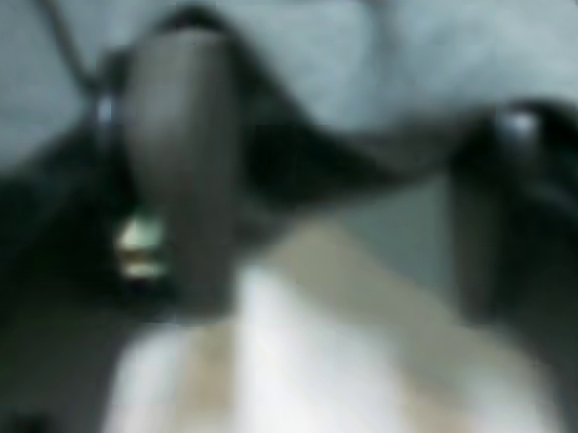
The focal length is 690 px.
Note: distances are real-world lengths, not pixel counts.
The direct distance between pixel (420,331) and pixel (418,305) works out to 0.6 cm.
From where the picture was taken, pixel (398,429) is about 15.6 cm away.
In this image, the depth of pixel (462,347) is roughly 15.4 cm.
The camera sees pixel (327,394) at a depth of 15.7 cm.
